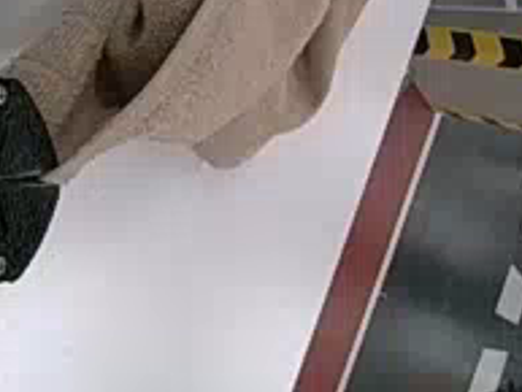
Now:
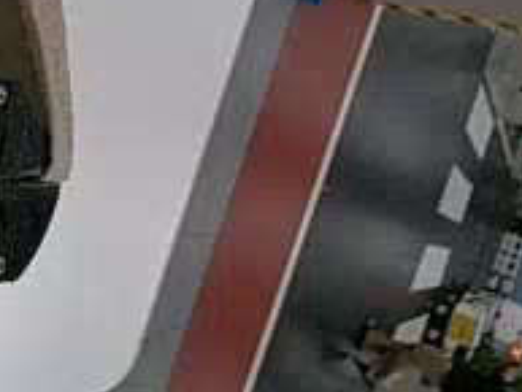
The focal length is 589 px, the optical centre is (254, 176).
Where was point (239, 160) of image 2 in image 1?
hidden
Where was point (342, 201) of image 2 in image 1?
[397, 304]
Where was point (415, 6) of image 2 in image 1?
[476, 115]
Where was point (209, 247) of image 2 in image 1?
hidden
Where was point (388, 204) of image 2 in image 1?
[444, 307]
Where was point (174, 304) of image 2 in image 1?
out of view
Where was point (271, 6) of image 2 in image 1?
hidden
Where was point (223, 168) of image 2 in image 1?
hidden
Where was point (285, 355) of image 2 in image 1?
out of view
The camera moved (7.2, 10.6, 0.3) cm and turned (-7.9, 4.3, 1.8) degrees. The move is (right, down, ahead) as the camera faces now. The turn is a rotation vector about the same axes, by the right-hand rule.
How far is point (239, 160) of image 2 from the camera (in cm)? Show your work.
Match in image 1: hidden, so can't triangulate
Depth ≈ 238.4 cm
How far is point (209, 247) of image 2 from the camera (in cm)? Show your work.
Match in image 1: hidden, so can't triangulate
Depth ≈ 238.1 cm
